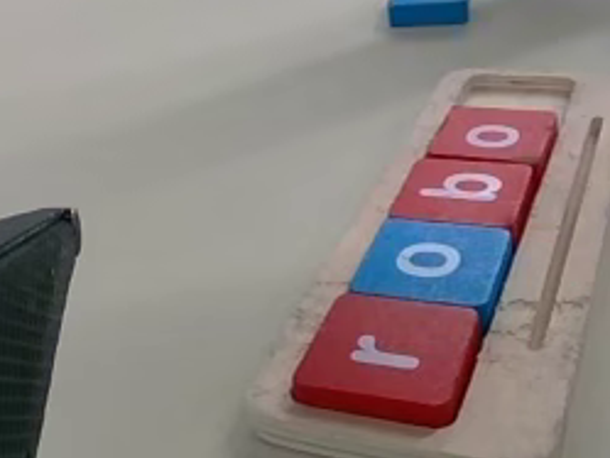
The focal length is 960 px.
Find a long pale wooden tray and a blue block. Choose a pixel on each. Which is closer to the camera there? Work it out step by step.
Long pale wooden tray: at (500, 446), depth: about 16.1 cm
Blue block: at (420, 258), depth: about 20.5 cm
Depths: 16.1 < 20.5
Closer: long pale wooden tray
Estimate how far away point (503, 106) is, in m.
0.28
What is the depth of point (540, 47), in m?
0.33
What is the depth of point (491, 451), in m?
0.16
